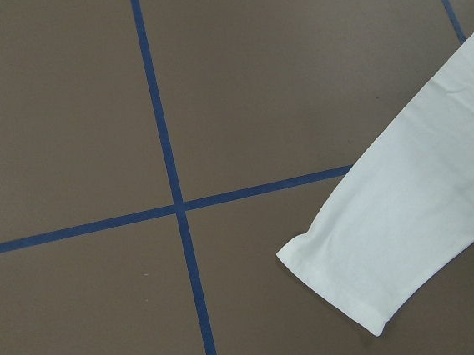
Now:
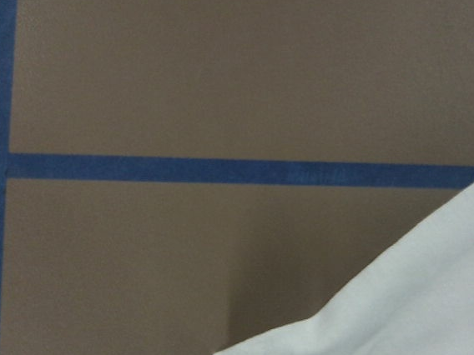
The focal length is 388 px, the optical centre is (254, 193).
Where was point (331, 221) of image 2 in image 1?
[303, 197]
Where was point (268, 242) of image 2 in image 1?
[283, 210]
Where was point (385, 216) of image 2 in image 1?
[321, 190]
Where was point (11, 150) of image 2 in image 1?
[184, 201]
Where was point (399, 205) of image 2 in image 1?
[325, 185]
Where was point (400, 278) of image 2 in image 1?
[333, 210]
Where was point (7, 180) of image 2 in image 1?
[185, 212]
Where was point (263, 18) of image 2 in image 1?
[258, 134]
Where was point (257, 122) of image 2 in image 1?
[267, 169]
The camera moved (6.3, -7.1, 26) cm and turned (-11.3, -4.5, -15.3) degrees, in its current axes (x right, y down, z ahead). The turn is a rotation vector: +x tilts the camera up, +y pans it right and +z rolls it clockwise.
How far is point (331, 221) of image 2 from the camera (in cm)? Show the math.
Match in image 1: (303, 197)
Lens distortion: small
Corrected for the turn = (303, 197) rotated by (11.3, 4.5, 15.3) degrees = (342, 137)
Parallax in y = 137 - 221 = -84 px
Pixels from centre = 137 - 193 = -56 px
Depth = (focal length · move down - pixels from centre · move ahead) / parallax = (388 · (-7.1) - (-56) · 26) / (-84) = (-2754.8 - (-1456)) / (-84) = -1298.8 / (-84) = 15.5 cm
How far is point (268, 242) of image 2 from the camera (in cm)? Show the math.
Match in image 1: (283, 210)
Lens distortion: small
Corrected for the turn = (283, 210) rotated by (11.3, 4.5, 15.3) degrees = (319, 145)
Parallax in y = 145 - 242 = -97 px
Pixels from centre = 145 - 193 = -48 px
Depth = (focal length · move down - pixels from centre · move ahead) / parallax = (388 · (-7.1) - (-48) · 26) / (-97) = (-2754.8 - (-1248)) / (-97) = -1506.8 / (-97) = 15.5 cm
